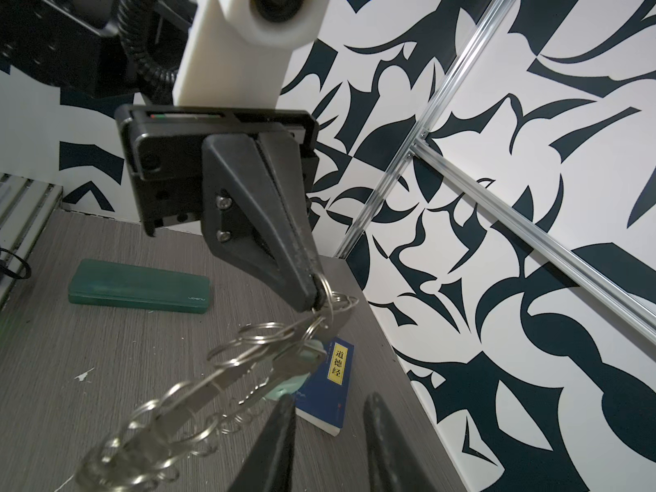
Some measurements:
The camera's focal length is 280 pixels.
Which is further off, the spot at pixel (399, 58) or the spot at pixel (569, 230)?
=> spot at pixel (399, 58)
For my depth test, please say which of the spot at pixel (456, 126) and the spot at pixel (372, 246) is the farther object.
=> spot at pixel (372, 246)
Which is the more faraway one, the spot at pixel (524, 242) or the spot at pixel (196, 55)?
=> spot at pixel (524, 242)
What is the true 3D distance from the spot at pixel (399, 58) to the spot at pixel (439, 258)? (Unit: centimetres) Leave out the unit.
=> 46.0
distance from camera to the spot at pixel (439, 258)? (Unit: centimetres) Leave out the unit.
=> 68.5
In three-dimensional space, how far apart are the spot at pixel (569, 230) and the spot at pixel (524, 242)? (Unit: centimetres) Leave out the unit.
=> 7.3
